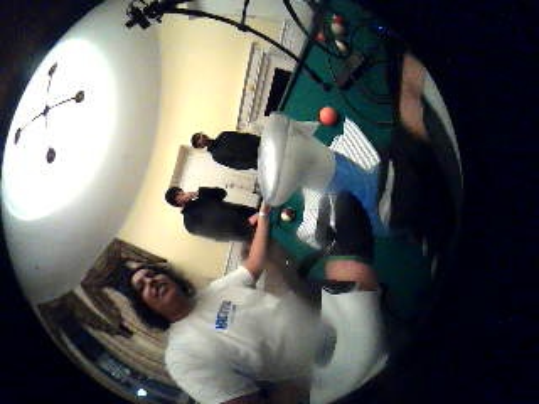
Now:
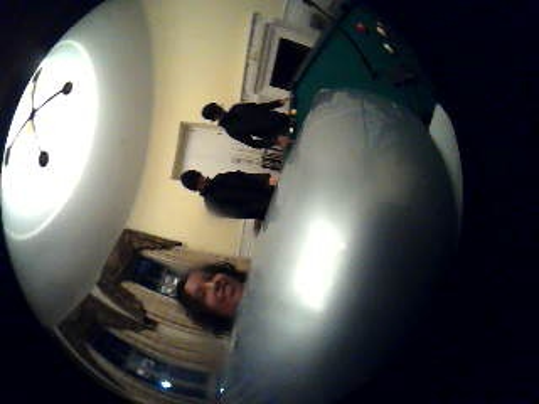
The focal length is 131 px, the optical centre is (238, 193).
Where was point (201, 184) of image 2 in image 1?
[181, 200]
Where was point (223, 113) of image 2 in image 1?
[210, 140]
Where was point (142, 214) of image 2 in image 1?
[133, 227]
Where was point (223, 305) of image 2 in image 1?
[158, 303]
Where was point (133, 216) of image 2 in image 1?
[125, 227]
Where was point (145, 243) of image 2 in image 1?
[132, 255]
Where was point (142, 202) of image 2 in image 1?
[135, 216]
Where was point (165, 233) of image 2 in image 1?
[152, 248]
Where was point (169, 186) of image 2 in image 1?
[162, 204]
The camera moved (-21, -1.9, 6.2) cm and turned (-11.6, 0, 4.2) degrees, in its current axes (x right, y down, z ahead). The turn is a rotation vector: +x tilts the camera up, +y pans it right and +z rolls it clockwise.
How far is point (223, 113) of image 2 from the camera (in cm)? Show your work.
In image 1: (210, 140)
Lens distortion: too large to triangulate
Depth ≈ 117.3 cm
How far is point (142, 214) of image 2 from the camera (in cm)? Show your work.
In image 1: (133, 227)
Lens distortion: too large to triangulate
Depth ≈ 256.1 cm
